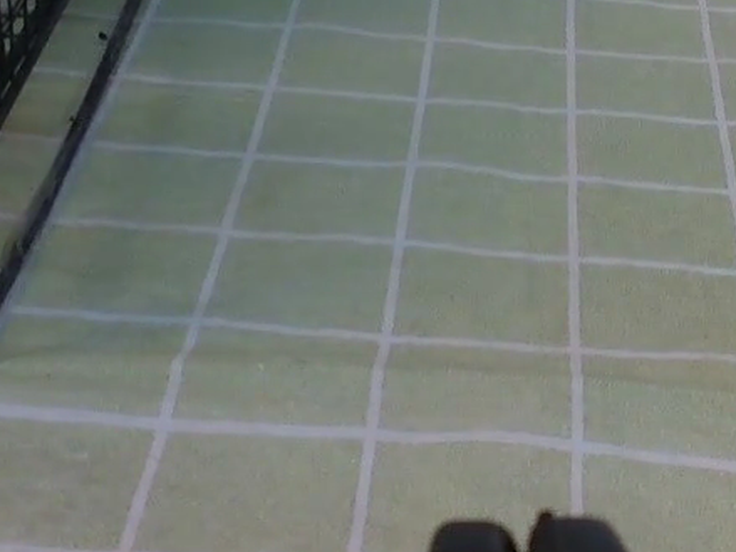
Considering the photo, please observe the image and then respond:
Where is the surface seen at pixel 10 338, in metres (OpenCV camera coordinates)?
(-0.091, 0.016, 0.400)

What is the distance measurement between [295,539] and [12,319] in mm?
107

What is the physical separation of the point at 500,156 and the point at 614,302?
0.076 metres

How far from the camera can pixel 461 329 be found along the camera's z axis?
16.01 inches

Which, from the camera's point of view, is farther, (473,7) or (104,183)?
(473,7)

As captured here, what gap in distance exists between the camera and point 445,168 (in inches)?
18.36

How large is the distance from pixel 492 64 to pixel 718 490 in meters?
0.203

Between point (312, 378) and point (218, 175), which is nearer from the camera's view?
point (312, 378)

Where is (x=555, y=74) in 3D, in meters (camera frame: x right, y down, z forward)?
(0.064, -0.069, 0.512)

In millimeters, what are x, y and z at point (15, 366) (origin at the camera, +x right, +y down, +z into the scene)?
(-88, 23, 392)

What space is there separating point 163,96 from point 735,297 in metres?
0.195

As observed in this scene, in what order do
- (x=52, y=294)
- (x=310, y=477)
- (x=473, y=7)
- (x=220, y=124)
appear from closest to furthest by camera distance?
(x=310, y=477)
(x=52, y=294)
(x=220, y=124)
(x=473, y=7)

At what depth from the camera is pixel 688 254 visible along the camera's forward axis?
1.432 ft

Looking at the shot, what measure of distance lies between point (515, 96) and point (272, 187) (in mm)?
95

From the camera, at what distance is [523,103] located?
1.634 ft

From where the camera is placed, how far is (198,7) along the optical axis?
1.779ft

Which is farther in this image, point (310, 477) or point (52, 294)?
point (52, 294)

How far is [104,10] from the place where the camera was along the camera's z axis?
0.535 metres

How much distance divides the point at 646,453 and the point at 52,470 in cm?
14.2

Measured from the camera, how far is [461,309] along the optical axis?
0.414 m

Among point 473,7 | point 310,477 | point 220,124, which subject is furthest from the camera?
point 473,7

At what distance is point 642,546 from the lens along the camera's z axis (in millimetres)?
348

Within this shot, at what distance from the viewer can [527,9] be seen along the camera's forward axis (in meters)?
0.549
